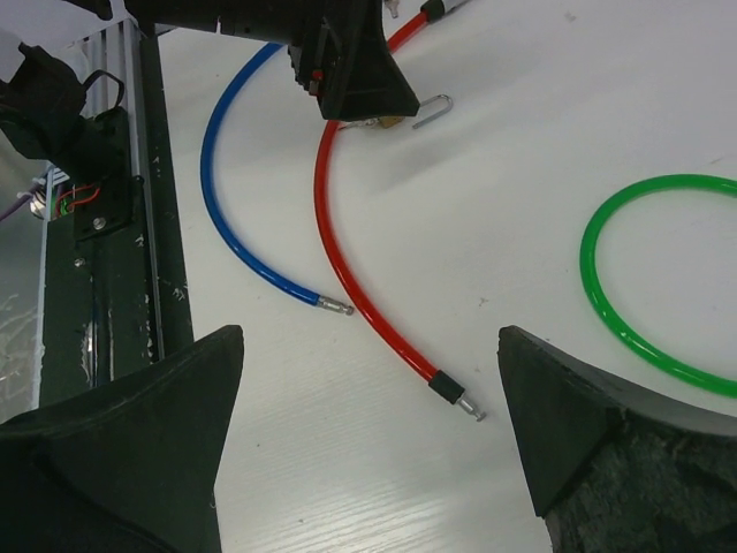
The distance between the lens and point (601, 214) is 39 cm.
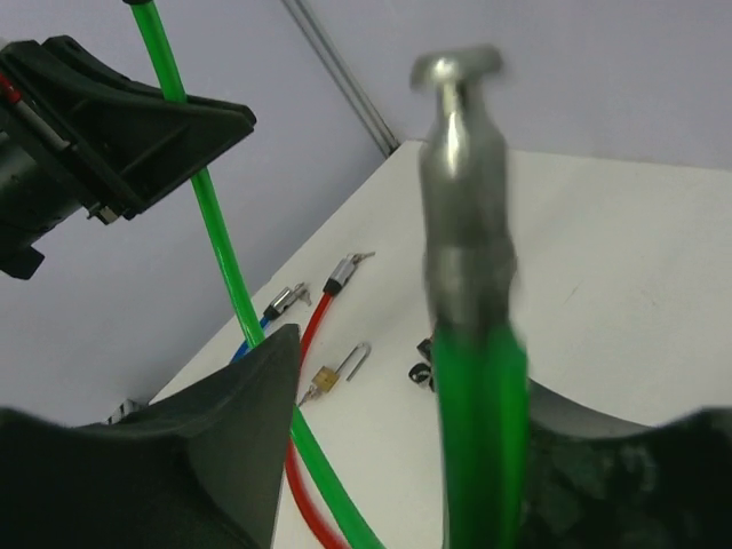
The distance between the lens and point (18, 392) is 75 cm.
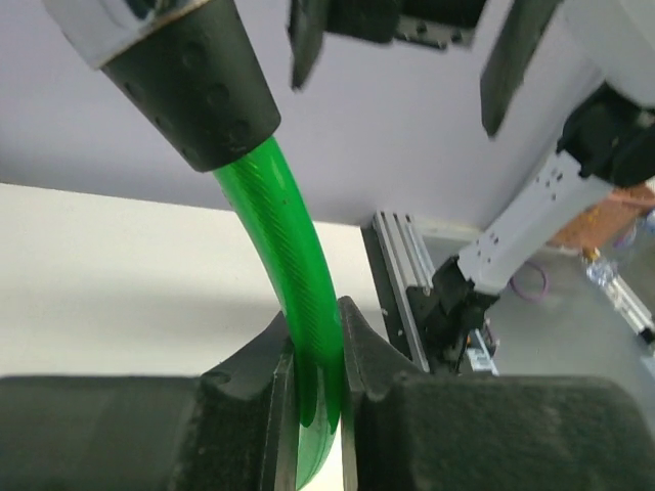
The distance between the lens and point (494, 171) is 84 cm.
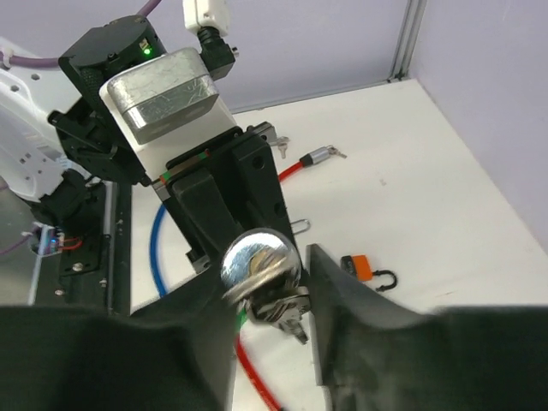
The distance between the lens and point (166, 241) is 61 cm.
